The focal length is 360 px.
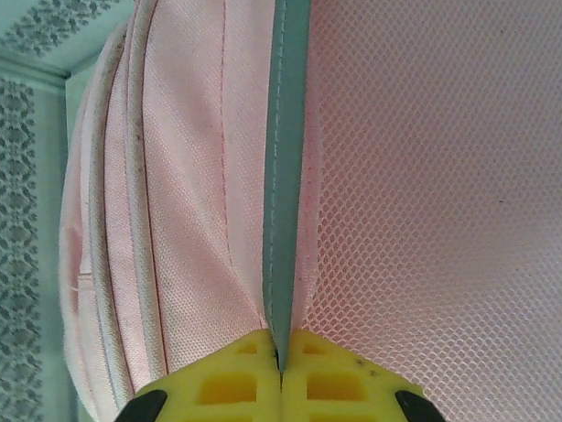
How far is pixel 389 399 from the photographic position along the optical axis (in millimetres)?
60

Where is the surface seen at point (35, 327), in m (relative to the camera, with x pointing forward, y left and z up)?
(0.635, 0.440, -0.208)

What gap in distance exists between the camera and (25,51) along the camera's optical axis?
0.630 meters

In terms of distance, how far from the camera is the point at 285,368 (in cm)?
7.1

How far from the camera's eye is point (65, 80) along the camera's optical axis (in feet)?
2.280

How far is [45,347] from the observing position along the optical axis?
644mm

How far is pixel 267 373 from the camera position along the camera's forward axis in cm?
6.9

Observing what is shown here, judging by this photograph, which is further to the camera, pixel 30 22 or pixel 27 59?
pixel 27 59

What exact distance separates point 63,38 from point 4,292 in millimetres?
440

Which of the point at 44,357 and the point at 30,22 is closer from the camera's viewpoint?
the point at 30,22

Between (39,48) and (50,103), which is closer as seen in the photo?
(39,48)

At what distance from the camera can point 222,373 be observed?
0.232 feet

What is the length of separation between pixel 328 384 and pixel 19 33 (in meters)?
0.739

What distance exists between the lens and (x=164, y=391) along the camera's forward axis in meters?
0.063

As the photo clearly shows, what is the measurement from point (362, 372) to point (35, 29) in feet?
2.376

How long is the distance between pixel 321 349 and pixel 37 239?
73.5 centimetres

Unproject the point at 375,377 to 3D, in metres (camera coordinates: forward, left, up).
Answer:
(0.067, -0.018, -0.031)

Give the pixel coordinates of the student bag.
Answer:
(170,192)
